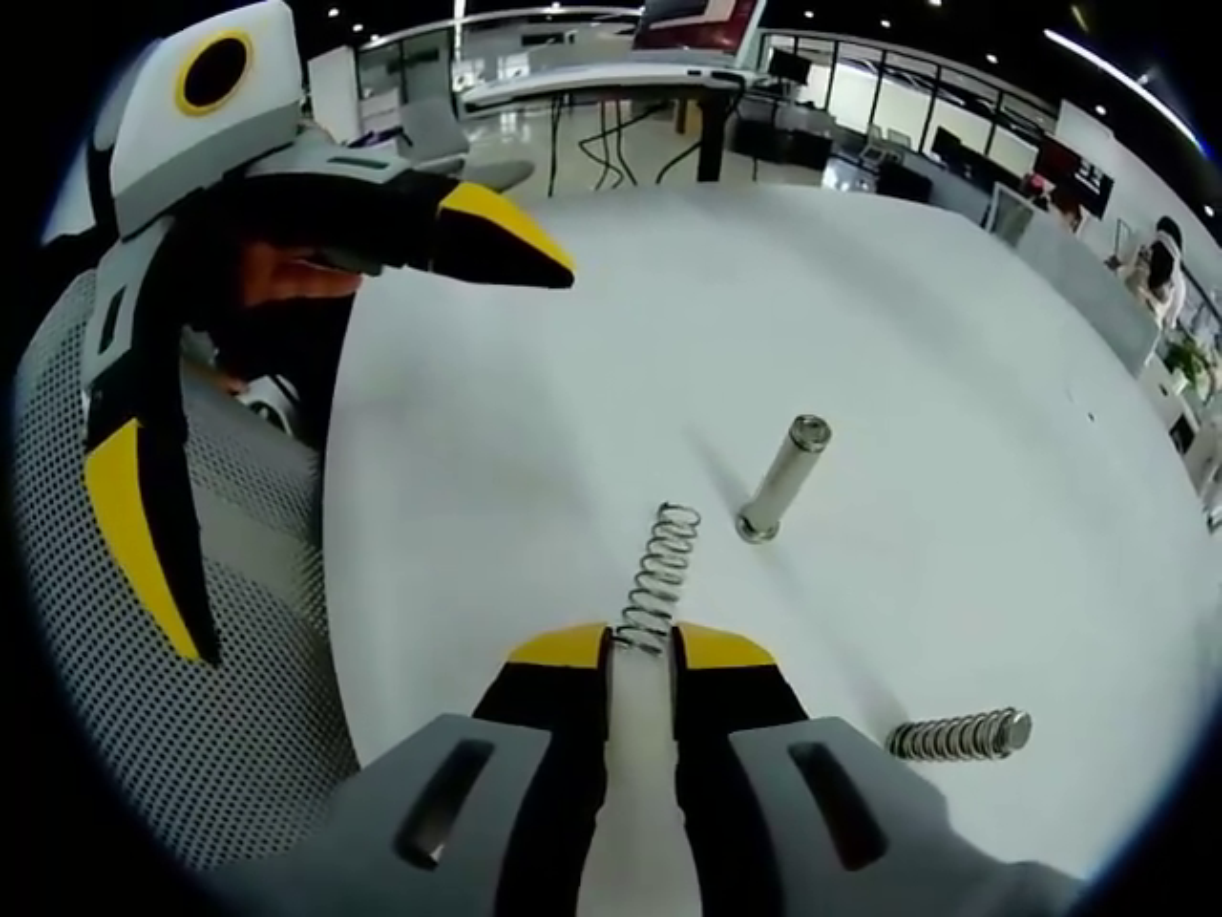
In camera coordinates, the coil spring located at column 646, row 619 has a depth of 0.126 m.
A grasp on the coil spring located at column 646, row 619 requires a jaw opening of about 0.016 m.
